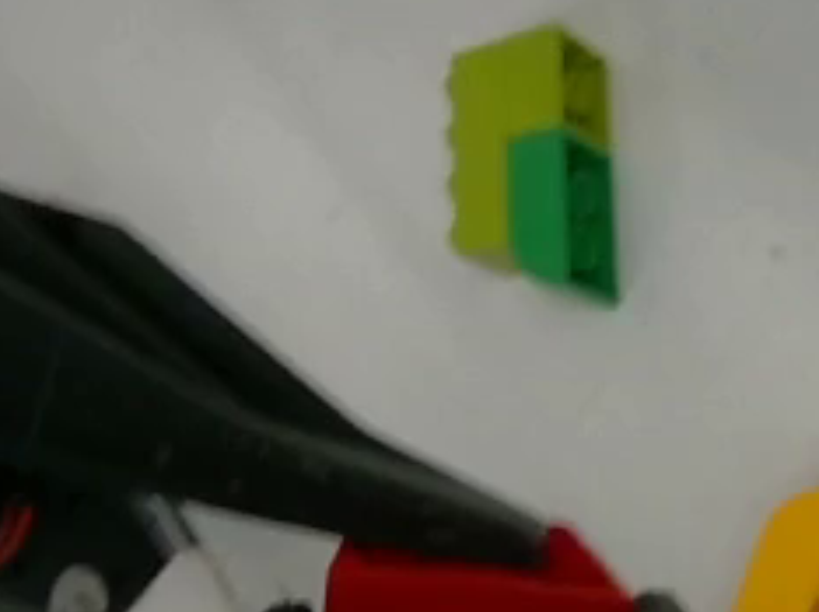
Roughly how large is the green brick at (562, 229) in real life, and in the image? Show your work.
True size ≈ 4.4 cm
Opposite edges: (559, 130), (565, 284)
Apparent size = √((565 − 559)² + (284 − 130)²) = 154 px
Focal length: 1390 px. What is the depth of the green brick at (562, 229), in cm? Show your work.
Distance from the camera = focal length × true size ÷ apparent size = 1390 × 4.4 ÷ 154 = 39.7 cm
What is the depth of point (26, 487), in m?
0.537
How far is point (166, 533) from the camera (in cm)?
49.8
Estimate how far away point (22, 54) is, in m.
0.575
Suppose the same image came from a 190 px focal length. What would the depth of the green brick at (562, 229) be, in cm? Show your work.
Distance from the camera = focal length × true size ÷ apparent size = 190 × 4.4 ÷ 154 = 5.4 cm
